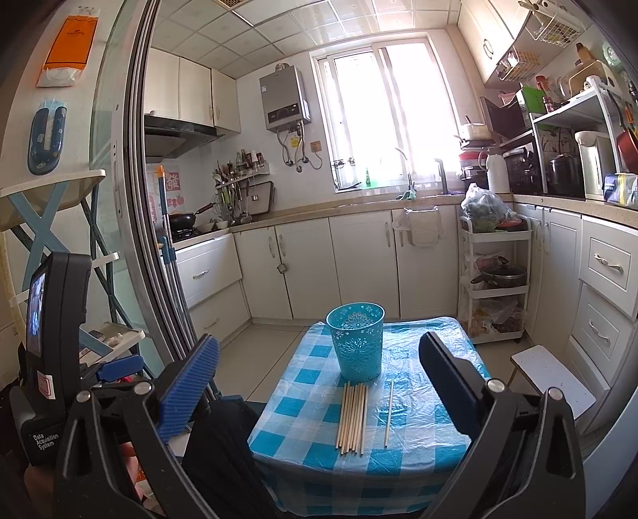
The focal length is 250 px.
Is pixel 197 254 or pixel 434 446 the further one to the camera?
pixel 197 254

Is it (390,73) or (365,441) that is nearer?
(365,441)

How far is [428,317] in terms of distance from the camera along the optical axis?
1.39 m

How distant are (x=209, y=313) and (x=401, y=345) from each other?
121.9 centimetres

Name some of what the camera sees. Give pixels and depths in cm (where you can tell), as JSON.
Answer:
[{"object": "bright window", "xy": [391, 116]}, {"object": "water heater", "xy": [284, 100]}, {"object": "single chopstick", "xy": [389, 413], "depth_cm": 41.0}, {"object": "white trolley", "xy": [495, 276], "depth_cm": 96.6}, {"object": "turquoise perforated cup", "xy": [356, 339], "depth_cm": 48.5}]

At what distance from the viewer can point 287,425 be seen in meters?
0.42

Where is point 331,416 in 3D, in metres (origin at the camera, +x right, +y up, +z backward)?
(0.026, -0.304, -0.432)

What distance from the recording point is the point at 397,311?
144.5cm

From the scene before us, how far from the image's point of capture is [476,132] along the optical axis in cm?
118.0

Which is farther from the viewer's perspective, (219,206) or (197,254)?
(219,206)

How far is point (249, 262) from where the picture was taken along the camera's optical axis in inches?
66.47

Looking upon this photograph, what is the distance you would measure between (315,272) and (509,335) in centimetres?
122.9

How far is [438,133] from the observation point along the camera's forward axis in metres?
1.54

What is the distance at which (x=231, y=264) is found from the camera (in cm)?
163.3

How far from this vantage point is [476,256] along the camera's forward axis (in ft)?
3.50

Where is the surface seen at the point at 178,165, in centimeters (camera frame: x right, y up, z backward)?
(-123.0, 88.6, -176.5)

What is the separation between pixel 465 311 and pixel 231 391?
1.30 m

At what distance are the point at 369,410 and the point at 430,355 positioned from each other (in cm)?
42.5
